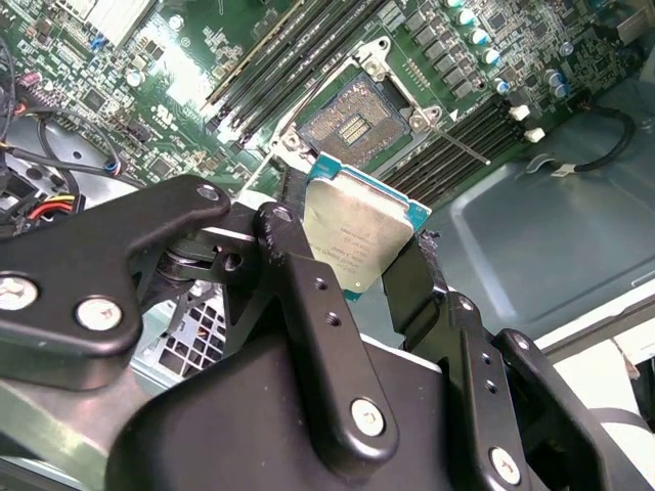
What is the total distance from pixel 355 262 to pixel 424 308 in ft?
0.118

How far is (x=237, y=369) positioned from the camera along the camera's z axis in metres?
0.068

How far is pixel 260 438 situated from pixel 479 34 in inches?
9.87

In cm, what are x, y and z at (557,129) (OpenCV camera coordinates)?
(15.7, -7.7, 27.2)

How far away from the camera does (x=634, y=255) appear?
18.4 cm

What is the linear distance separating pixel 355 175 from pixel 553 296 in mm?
128

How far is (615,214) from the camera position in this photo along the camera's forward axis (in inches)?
8.03

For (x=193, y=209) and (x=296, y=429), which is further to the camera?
(x=193, y=209)

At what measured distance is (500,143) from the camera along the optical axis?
0.908 ft

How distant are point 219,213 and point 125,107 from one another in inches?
8.45

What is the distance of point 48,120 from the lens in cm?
27.0

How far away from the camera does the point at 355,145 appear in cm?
27.8

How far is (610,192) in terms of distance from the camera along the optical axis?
0.702 ft

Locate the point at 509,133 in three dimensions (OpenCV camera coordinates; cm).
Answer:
(12.4, -7.4, 27.2)

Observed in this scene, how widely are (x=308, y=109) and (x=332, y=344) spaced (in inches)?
8.68

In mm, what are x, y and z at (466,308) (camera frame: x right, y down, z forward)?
(39, 18, 113)

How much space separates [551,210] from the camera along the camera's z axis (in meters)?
0.237

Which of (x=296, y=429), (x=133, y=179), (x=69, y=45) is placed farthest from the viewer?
(x=133, y=179)

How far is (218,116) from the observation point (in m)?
0.263

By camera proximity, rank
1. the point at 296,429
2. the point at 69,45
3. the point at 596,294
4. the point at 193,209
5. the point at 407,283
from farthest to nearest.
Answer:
the point at 69,45 > the point at 596,294 > the point at 407,283 > the point at 193,209 > the point at 296,429

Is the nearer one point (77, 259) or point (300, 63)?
point (77, 259)

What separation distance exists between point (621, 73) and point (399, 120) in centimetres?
14.0

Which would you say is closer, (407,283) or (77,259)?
(77,259)
